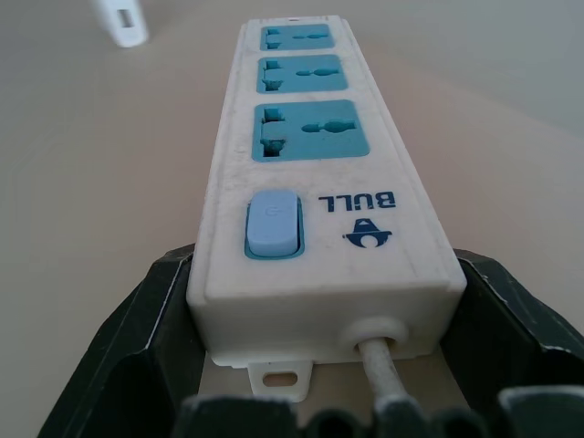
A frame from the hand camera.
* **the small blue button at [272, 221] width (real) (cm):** 1.0
